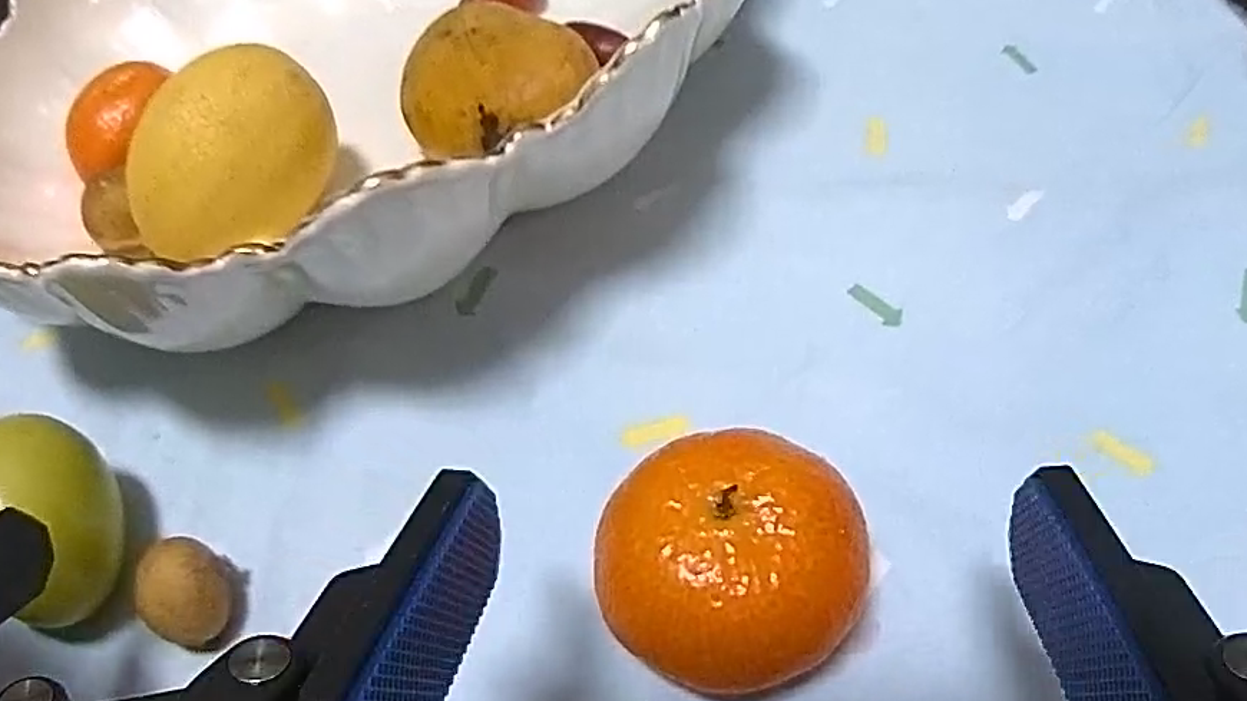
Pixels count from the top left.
Query: Suppose the robot's fingers can barely span the small brown fruit at (179, 592). Would they span the tangerine at (728, 559)?
Result: no
Query: If the arms must not cross, with one working from the image's left and the other from its right, which object goes to the left arm, the tangerine at (728, 559) or the small brown fruit at (179, 592)?
Result: the small brown fruit
Query: If the length of the tangerine at (728, 559) is found by multiplying the length of the small brown fruit at (179, 592) by some factor, would a factor bigger than 1 be wrong?
Result: no
